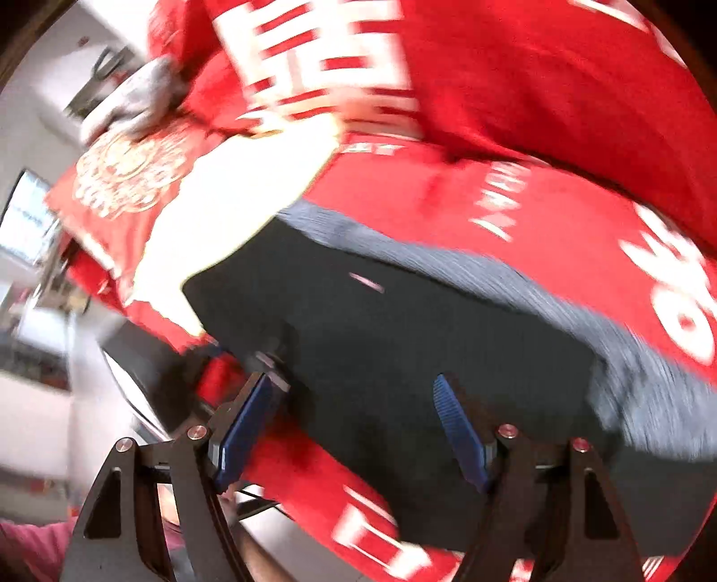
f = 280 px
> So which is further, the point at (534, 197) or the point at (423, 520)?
point at (534, 197)
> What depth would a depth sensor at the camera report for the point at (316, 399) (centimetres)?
21.7
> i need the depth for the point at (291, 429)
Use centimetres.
23.8
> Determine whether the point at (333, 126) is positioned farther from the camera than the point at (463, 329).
yep
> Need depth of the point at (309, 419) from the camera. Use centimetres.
21.5
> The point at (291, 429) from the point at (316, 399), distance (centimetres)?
5.3
